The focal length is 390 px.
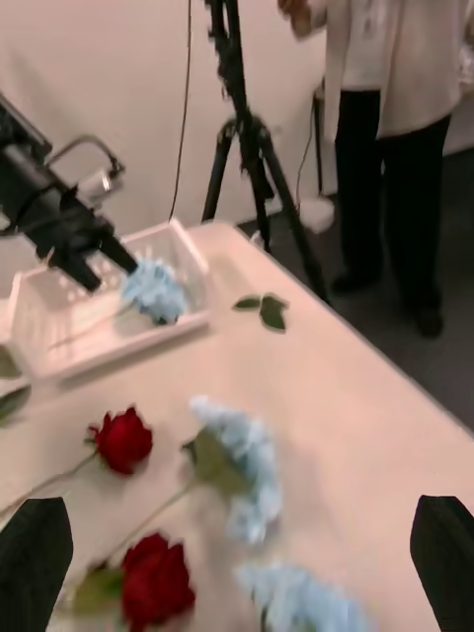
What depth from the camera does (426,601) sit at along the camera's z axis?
36.6 centimetres

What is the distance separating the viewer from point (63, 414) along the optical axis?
645 mm

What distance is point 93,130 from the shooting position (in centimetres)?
203.4

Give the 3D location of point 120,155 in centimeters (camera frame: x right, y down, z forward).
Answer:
(-61.6, -89.9, 214.3)

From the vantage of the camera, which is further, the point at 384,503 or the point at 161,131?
the point at 161,131

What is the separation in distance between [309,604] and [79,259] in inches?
16.80

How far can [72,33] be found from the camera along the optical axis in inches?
70.52

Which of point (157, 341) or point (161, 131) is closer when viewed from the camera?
point (157, 341)

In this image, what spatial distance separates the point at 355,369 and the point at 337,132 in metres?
1.200

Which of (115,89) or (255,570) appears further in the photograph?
(115,89)

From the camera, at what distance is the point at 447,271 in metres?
1.950

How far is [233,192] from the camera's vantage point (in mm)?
2467

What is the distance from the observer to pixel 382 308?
1.830 metres

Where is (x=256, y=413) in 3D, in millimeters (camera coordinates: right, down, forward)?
(36, 142, 574)

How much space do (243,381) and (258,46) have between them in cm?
214.2

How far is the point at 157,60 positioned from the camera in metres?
1.969

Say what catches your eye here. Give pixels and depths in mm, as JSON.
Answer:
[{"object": "black tripod", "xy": [237, 127], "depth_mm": 1058}, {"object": "boxed blue flower", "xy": [153, 290], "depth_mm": 732}]

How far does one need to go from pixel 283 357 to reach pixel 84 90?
194.0 centimetres
